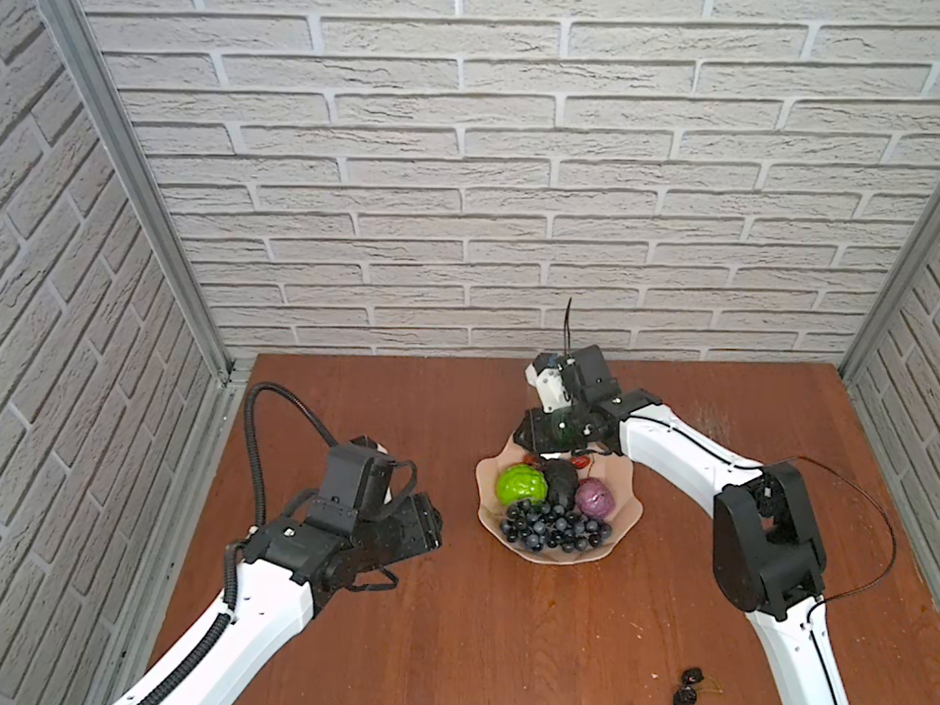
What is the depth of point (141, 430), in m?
1.004
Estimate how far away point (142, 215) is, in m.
0.996
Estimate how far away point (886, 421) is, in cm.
118.6
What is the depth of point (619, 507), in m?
1.006
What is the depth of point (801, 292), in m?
1.167
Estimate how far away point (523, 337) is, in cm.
123.8
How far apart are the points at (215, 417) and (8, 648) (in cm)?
54.1
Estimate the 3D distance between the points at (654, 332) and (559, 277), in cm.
22.1
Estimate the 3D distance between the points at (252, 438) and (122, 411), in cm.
42.1
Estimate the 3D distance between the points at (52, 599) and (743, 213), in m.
1.112
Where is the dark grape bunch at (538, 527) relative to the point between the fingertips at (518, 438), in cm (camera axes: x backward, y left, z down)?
12.6, -2.6, 12.3
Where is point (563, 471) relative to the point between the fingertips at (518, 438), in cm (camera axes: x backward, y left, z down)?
1.5, -6.9, 5.3
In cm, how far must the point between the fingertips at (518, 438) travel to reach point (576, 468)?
10.4
